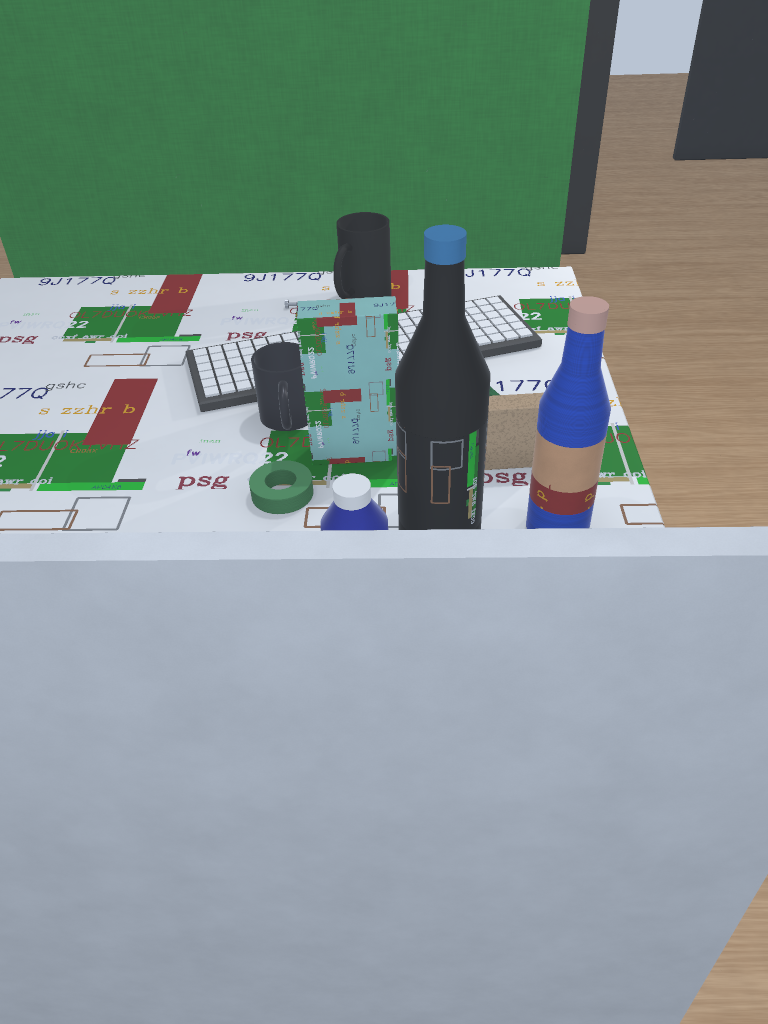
Compute the norm of the vector from the mug at (x=280, y=386) to the box at (x=511, y=430).
A: 25 cm B: 16 cm
-> A
What's the range from the camera to the mug at (x=280, y=386)?
A: 87 cm B: 52 cm
-> A
With the box at (x=511, y=430) as zero, what's the depth of the surface at (x=497, y=343)?
A: 10 cm B: 20 cm
-> B
hey which is further back, the surface at (x=350, y=903) or the surface at (x=717, y=256)
A: the surface at (x=717, y=256) B: the surface at (x=350, y=903)
-> A
